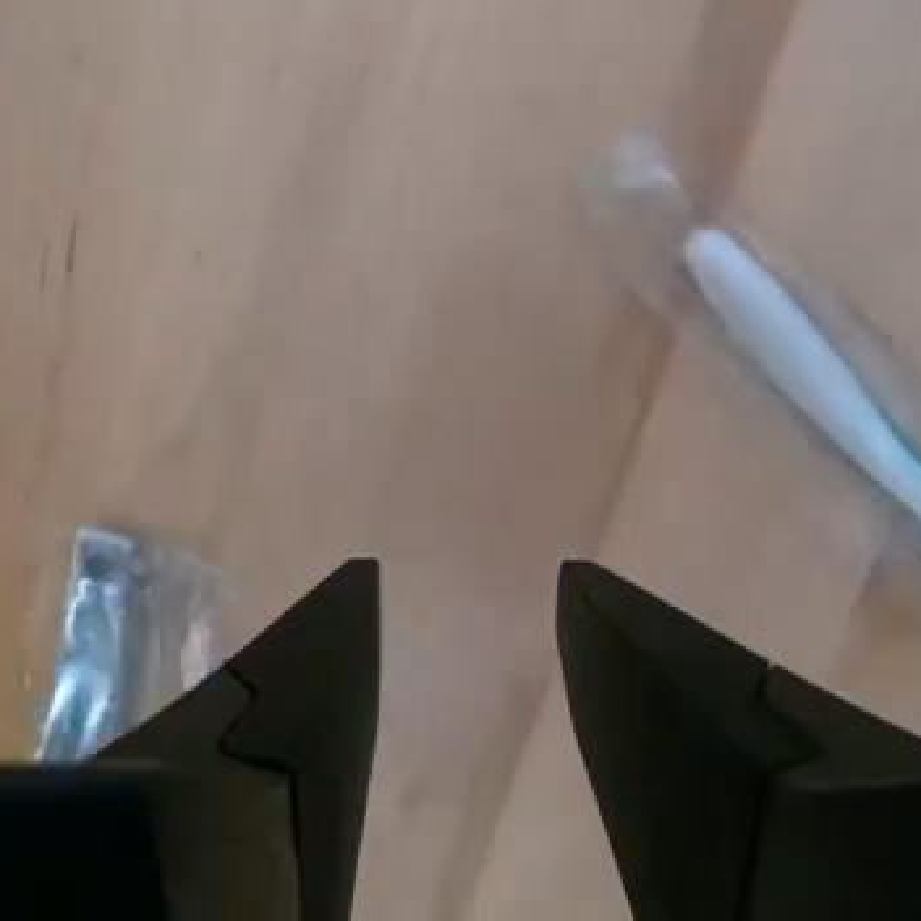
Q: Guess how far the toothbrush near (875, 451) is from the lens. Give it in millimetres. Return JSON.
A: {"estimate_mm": 140}
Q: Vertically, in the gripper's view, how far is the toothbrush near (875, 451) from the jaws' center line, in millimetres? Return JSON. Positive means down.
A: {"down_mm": -9}
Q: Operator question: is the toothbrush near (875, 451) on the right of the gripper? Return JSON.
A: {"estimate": true}
